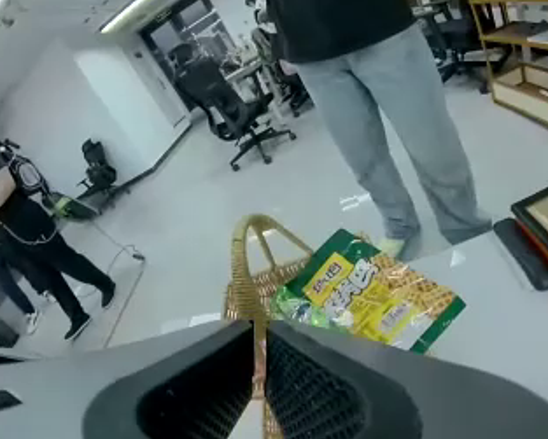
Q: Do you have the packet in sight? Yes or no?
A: yes
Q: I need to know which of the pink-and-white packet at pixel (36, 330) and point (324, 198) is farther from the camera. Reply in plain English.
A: No pink-and-white packet in view, so I can't say.
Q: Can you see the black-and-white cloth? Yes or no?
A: no
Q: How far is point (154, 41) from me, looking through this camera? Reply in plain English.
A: In this image, the depth of point (154, 41) is roughly 4.8m.
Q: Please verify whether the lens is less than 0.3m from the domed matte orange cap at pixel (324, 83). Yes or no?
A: I can't tell, because I don't see any domed matte orange cap.
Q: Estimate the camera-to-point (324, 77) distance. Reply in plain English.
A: The depth of point (324, 77) is 0.6m.
